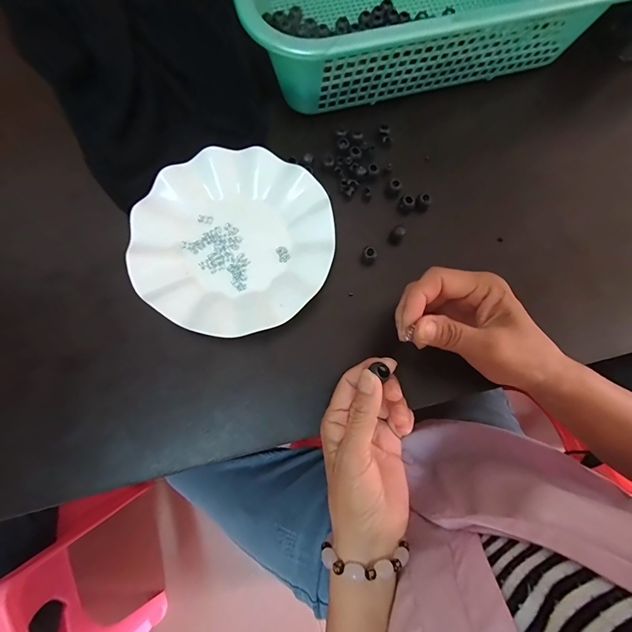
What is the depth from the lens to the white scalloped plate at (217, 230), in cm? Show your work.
Opposite edges: (126, 250), (335, 250)
Real span parallel to the image plane ≈ 20.1 cm
Span in pixels = 335 - 126 = 209 px
Focal length ≈ 340 px
Depth = focal length × real span / span in pixels = 340 × 20.1 / 209 = 32.7 cm
